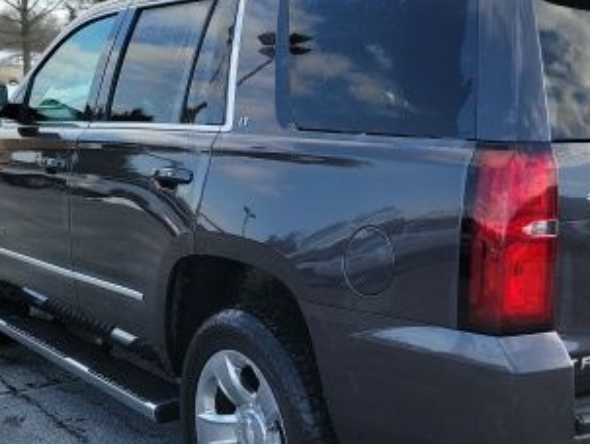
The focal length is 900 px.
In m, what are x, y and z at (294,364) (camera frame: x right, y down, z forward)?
(0.00, 0.44, 2.80)

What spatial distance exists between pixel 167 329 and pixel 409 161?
1440mm

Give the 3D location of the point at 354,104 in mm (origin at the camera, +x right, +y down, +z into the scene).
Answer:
(179, -348, 2700)

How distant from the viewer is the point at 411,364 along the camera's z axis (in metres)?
2.34

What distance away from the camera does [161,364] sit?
3620 millimetres

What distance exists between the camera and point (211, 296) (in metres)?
3.37

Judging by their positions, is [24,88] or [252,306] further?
[24,88]

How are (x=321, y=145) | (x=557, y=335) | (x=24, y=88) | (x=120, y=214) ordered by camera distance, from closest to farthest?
(x=557, y=335) → (x=321, y=145) → (x=120, y=214) → (x=24, y=88)

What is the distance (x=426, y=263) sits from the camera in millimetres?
2318

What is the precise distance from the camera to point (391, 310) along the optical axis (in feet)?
7.86

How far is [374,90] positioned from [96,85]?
1843mm

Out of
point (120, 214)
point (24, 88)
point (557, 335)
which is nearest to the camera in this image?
point (557, 335)

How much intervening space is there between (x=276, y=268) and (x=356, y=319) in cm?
38

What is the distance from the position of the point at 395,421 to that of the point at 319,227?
59 cm

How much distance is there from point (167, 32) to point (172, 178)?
0.74 meters

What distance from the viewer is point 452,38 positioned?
246 cm

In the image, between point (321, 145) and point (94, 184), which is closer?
point (321, 145)

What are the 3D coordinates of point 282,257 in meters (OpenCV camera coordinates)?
(-0.04, 0.11, 2.74)

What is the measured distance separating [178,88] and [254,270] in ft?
2.91

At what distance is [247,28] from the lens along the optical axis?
3198 millimetres

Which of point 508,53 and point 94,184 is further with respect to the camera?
point 94,184

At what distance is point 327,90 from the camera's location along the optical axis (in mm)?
2813

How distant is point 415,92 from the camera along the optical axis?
251 cm
